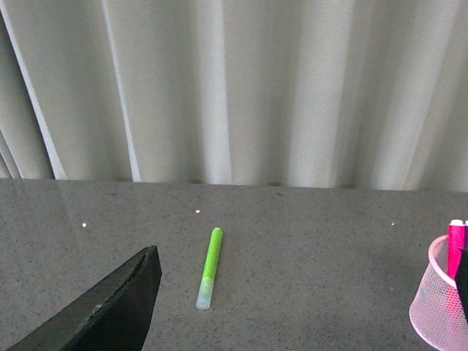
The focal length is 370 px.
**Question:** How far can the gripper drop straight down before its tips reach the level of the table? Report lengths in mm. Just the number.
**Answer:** 277

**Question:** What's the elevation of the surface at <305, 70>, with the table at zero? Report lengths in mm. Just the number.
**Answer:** 208

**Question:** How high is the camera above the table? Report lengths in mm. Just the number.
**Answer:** 348

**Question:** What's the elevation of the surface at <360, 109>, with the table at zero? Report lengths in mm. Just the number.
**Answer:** 141

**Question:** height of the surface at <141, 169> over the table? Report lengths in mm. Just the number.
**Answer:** 28

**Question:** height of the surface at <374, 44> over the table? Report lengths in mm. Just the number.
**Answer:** 245

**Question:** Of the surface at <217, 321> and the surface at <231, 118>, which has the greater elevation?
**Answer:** surface at <231, 118>

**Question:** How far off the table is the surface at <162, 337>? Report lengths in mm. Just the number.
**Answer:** 0

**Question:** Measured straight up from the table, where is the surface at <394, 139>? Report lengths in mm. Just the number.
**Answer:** 102

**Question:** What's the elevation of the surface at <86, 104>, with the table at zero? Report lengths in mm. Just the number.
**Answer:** 133

